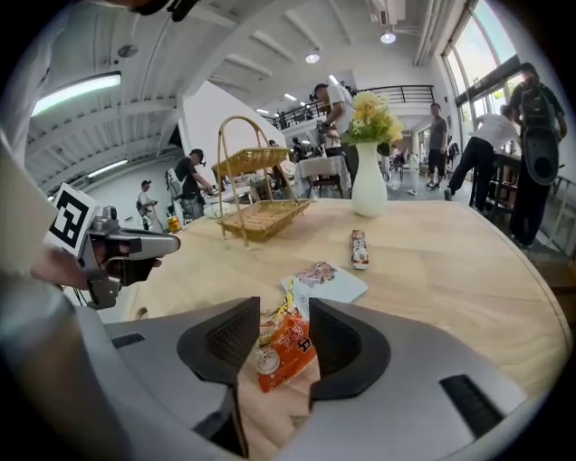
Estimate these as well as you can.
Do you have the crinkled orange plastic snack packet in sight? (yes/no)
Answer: yes
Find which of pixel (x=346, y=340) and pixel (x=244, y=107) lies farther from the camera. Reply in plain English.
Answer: Of pixel (x=346, y=340) and pixel (x=244, y=107), the more distant from the viewpoint is pixel (x=244, y=107).
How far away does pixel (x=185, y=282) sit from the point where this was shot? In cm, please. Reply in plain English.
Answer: The camera sees pixel (x=185, y=282) at a depth of 24.0cm.
